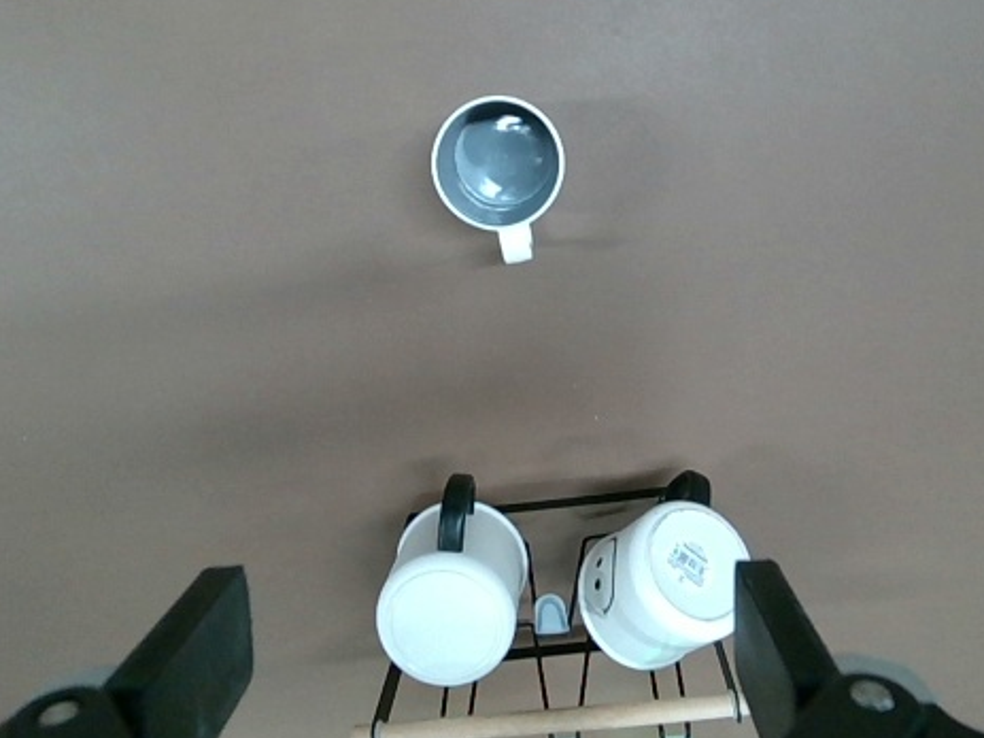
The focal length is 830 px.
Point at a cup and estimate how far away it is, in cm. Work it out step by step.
Pixel: (460, 573)
Endpoints: (422, 681), (487, 506)
Apparent span = sqrt((487 - 422)^2 + (681 - 506)^2) = 187 px
True span: about 12.1 cm
Depth = focal length * true span / apparent span = 830 * 12.1 / 187 = 53.7 cm
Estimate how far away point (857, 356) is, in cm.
62.8
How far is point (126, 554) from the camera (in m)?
0.665
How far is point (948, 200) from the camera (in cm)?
60.4
